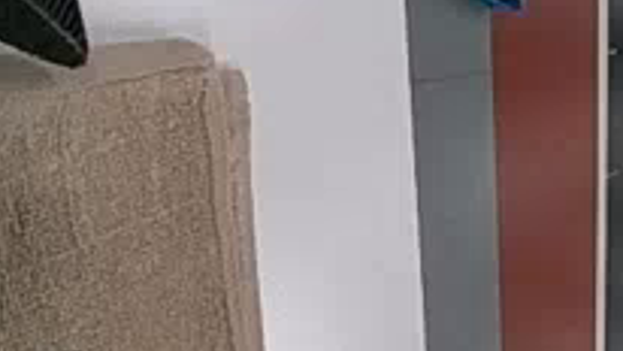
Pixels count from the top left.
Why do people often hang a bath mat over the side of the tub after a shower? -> Hanging it up lets air reach both sides so it dries faster.
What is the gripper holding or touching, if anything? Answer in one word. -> Nothing
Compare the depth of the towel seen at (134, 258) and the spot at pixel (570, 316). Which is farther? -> the spot at pixel (570, 316)
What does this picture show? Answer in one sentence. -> A folded brown towel lies on a white surface, with a dark ridged gripper tip at the top left and grey and reddish-brown strips of floor to the right.
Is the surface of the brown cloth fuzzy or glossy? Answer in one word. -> Fuzzy
